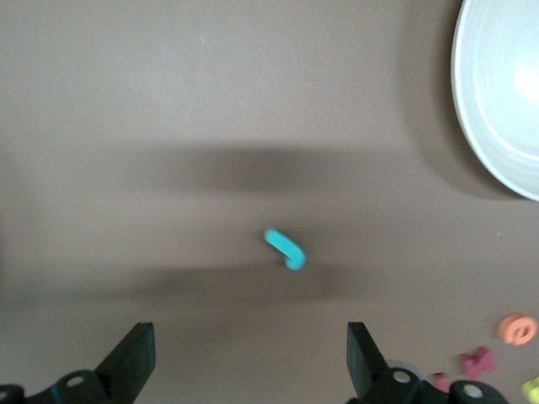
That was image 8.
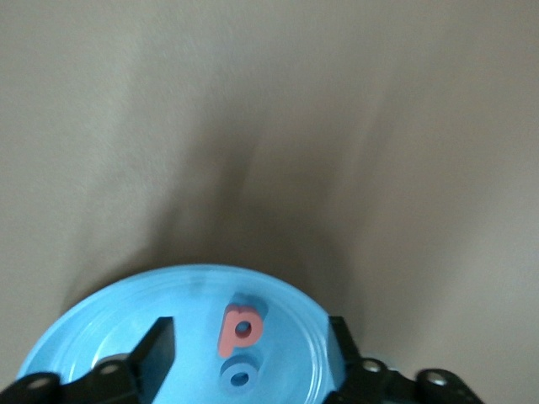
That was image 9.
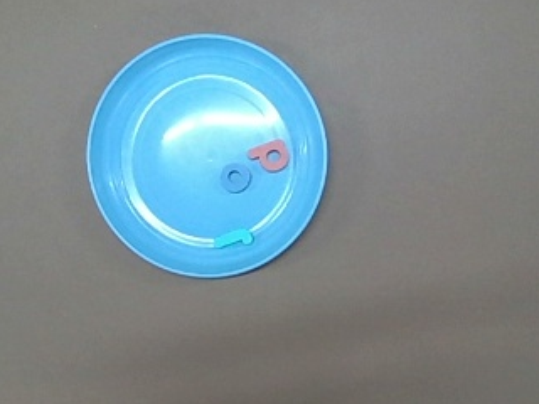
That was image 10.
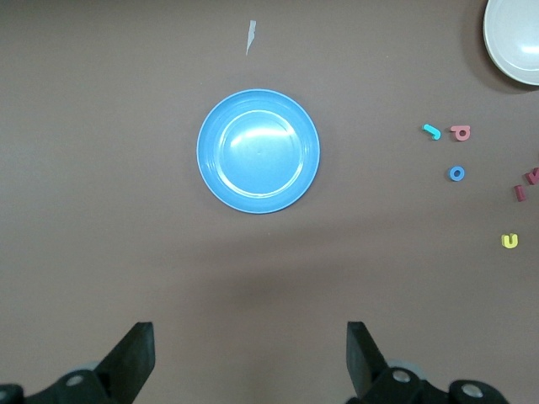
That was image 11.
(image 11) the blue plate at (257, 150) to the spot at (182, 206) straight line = 159 millimeters
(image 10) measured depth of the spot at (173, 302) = 567 millimeters
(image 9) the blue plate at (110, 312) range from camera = 182 millimeters
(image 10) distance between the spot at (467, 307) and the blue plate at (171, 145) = 290 millimeters
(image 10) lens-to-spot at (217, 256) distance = 551 millimeters
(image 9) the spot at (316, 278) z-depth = 216 millimeters
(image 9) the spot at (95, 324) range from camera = 182 millimeters
